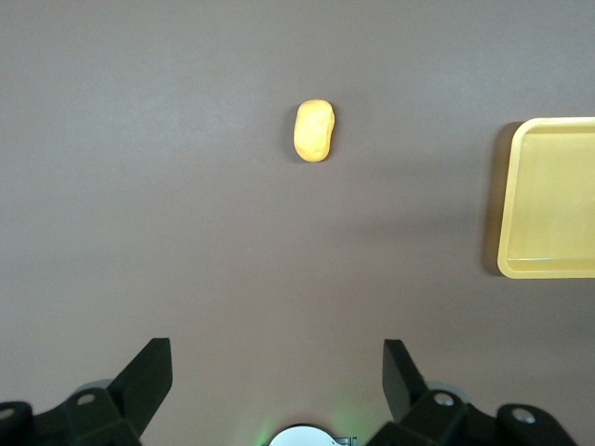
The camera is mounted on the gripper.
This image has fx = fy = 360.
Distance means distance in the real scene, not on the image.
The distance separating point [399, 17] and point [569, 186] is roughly 385 millimeters.
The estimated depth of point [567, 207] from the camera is 591 millimeters.
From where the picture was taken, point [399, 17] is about 533 millimeters away.
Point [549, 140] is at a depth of 567 millimeters.
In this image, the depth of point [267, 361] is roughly 670 millimeters.
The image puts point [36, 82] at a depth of 565 millimeters.
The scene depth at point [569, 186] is 582 millimeters.
